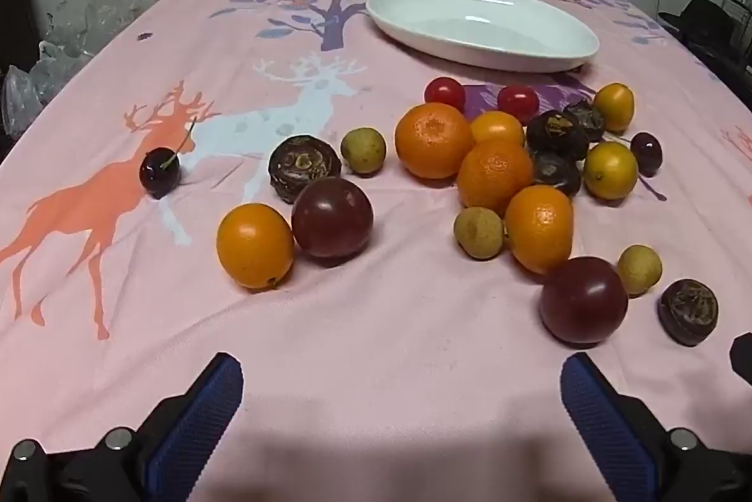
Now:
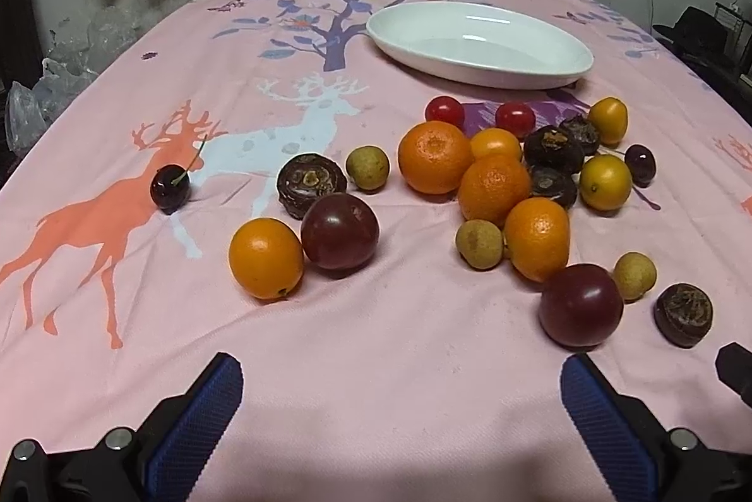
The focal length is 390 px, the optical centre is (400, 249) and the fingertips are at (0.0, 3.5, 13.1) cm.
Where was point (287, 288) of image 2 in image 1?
[277, 277]
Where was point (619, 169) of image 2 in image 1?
[625, 157]
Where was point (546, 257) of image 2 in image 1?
[548, 248]
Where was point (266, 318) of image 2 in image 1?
[256, 308]
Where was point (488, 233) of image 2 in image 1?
[488, 222]
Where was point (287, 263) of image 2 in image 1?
[277, 251]
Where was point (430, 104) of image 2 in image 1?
[430, 85]
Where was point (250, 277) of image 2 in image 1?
[238, 266]
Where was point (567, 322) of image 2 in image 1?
[569, 317]
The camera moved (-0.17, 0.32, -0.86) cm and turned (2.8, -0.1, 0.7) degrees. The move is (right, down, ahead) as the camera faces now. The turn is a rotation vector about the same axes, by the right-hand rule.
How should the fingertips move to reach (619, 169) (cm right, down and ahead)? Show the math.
Same point in image 1: (625, 157)
Lens distortion: too large to triangulate
Estimated depth ≈ 22.0 cm
Right of the camera ≈ 14.2 cm
Down from the camera ≈ -5.2 cm
Offset = (right, down, depth) - fingertips = (14.2, -5.2, 22.0) - (0.0, 3.5, 13.1) = (14.2, -8.7, 8.9) cm
Would closing now pinch that exact spot? no
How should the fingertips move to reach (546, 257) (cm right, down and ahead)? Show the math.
Same point in image 1: (548, 248)
Lens distortion: small
Corrected for the turn = (548, 248) rotated by (-2.8, 0.1, -0.7) degrees = (549, 265)
Disparity in y = 265 - 257 = 8 px, too small to triangulate
Estimated depth ≈ 17.7 cm
Right of the camera ≈ 7.0 cm
Down from the camera ≈ 0.4 cm
Offset = (right, down, depth) - fingertips = (7.0, 0.4, 17.7) - (0.0, 3.5, 13.1) = (7.0, -3.1, 4.6) cm
Would closing now pinch that exact spot? no
